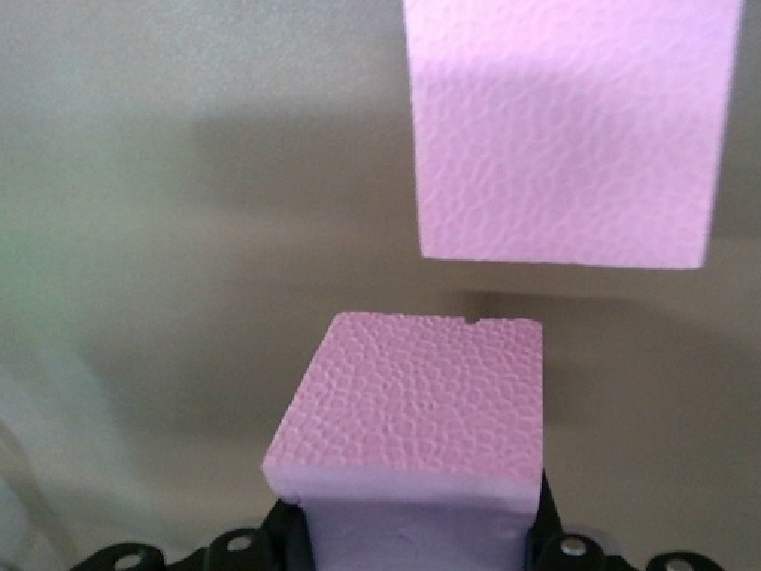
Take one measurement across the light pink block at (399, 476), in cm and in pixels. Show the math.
Actual span: about 5.8 cm
Edges: (262, 471), (540, 483)
Span in pixels = sqrt((540 - 262)^2 + (483 - 471)^2) = 278 px
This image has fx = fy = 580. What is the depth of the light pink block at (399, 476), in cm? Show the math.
Distance from the camera = focal length * actual span / span in pixels = 580 * 5.8 / 278 = 12.1 cm
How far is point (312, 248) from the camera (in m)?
0.218
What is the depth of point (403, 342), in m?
0.153
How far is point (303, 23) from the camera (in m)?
0.176
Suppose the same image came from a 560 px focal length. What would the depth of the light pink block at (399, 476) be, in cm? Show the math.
Distance from the camera = focal length * actual span / span in pixels = 560 * 5.8 / 278 = 11.7 cm
